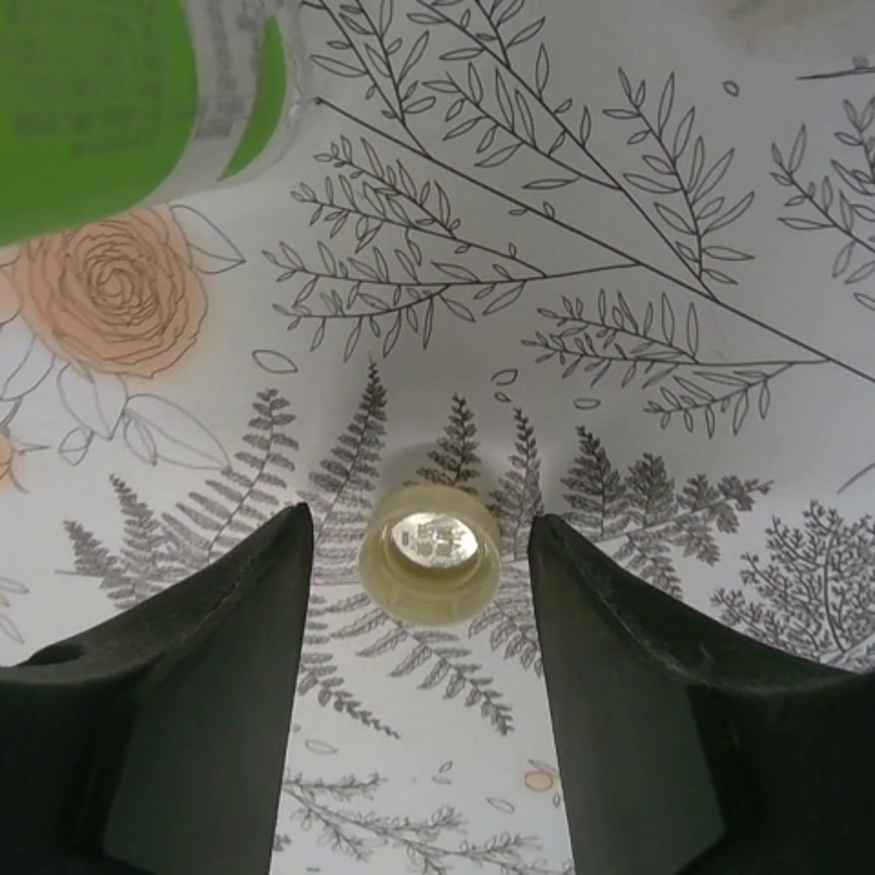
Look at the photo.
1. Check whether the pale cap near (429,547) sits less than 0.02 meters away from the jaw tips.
Yes
